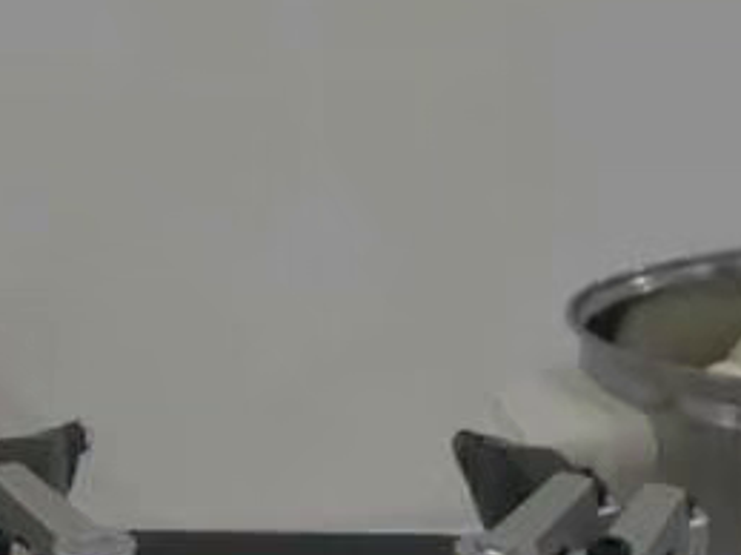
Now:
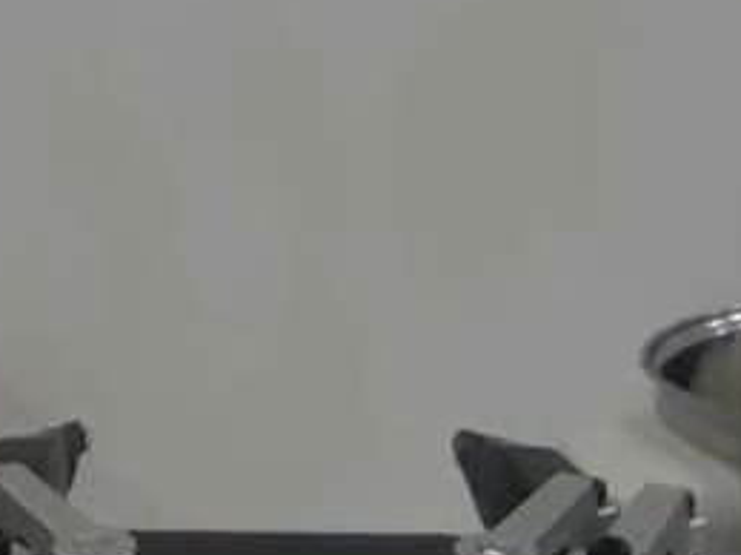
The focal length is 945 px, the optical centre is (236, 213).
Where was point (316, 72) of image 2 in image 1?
[265, 38]
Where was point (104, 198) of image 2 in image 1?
[55, 163]
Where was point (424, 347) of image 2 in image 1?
[372, 309]
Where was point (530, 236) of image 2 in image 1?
[475, 199]
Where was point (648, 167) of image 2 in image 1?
[588, 132]
